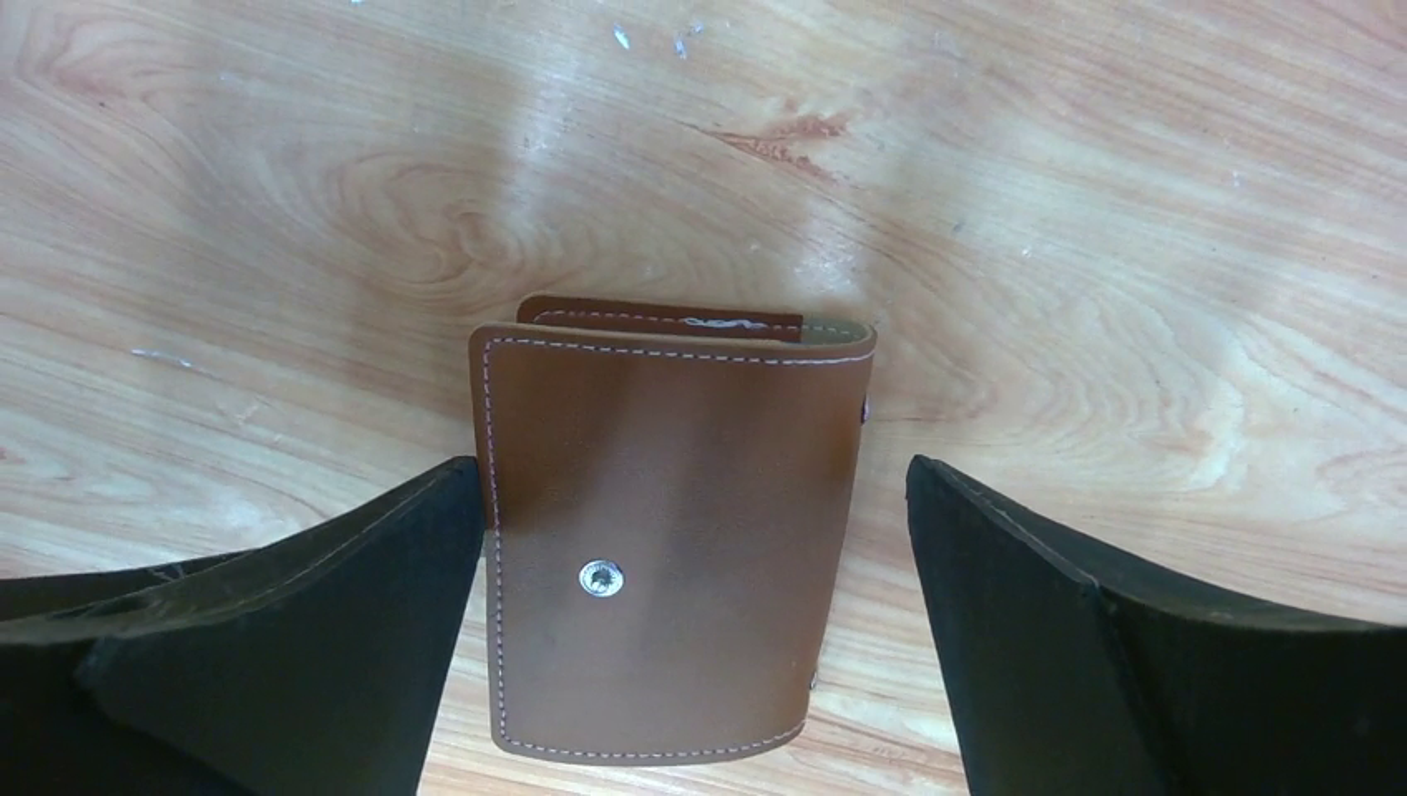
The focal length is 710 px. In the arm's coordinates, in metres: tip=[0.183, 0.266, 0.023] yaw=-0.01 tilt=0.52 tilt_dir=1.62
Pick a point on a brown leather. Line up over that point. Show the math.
Brown leather: at (666, 415)
Where the gripper would land: (668, 480)
Offset right in the image ≈ 0.001 m
Offset up in the image ≈ 0.019 m
Image right, in the arm's axes = (cos(yaw), sin(yaw)) = (cos(-0.01), sin(-0.01)) = (1.000, -0.010)
Image up, in the arm's axes = (-sin(yaw), cos(yaw)) = (0.010, 1.000)
Move = offset right × image right + offset up × image up = 0.001 × (1.000, -0.010) + 0.019 × (0.010, 1.000) = (0.001, 0.019) m
Target = tip + move = (0.183, 0.266) + (0.001, 0.019) = (0.184, 0.285) m
Length of the move = √(0.001² + 0.019²) = 0.019 m
Lined up to begin with (within 0.02 m)? 0.019 < 0.02, so yes
